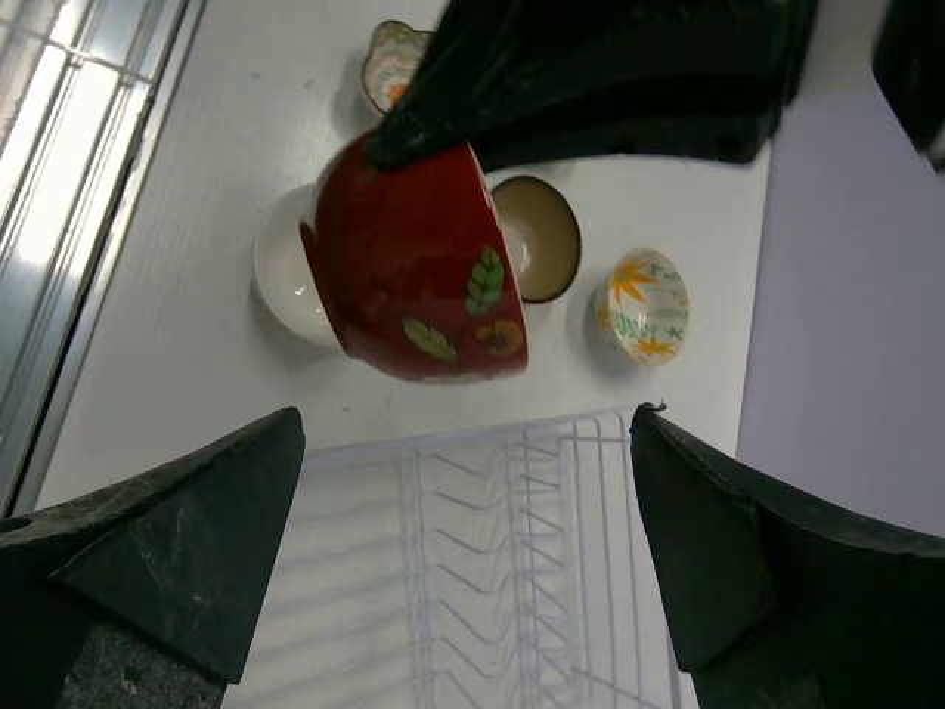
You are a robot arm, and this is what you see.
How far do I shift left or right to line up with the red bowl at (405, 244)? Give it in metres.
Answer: Left by 0.020 m.
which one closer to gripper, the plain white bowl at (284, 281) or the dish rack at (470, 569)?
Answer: The plain white bowl.
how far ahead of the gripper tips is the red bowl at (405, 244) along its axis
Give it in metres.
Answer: 0.064 m.
